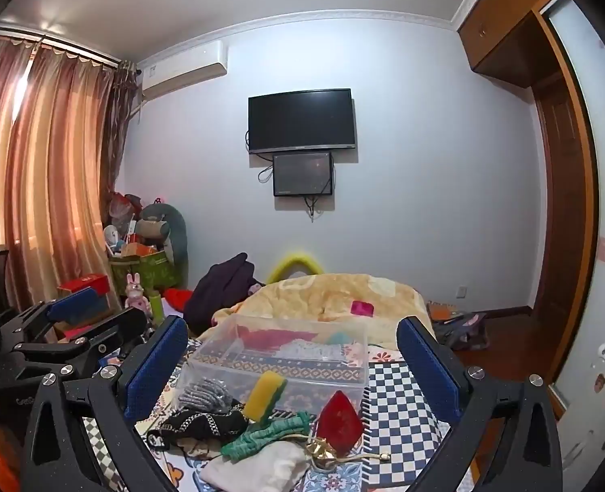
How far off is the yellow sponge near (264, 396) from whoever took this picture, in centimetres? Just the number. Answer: 24.4
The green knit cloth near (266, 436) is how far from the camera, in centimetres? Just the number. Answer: 21.7
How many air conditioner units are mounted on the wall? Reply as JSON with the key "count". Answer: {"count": 1}
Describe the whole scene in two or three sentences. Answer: This is a bedroom-like space with pale walls, striped curtains on the left and dark screens mounted on the far wall. In front, a clear plastic bin sits on patterned fabric among a sponge, a red item and various cloths. Black gripper parts with blue pads show at both sides of the view.
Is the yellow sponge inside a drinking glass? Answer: No, it isn't.
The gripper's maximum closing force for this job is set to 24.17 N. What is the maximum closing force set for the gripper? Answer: 24.17 N
